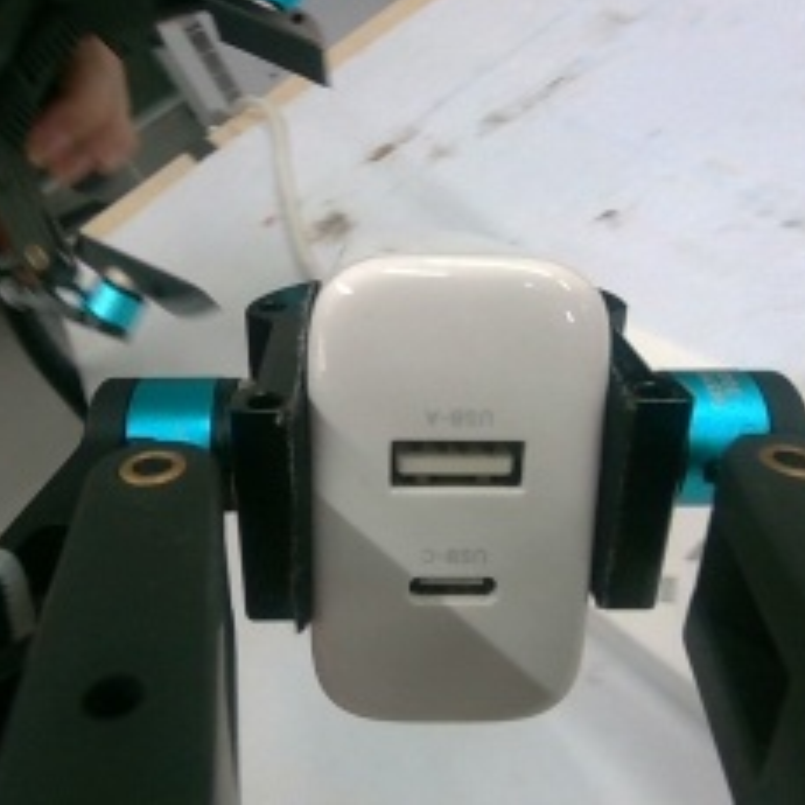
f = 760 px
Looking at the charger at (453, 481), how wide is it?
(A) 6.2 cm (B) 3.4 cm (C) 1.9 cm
B
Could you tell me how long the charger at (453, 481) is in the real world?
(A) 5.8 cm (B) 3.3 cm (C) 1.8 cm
A
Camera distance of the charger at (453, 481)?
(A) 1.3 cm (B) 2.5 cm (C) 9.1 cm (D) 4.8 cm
C
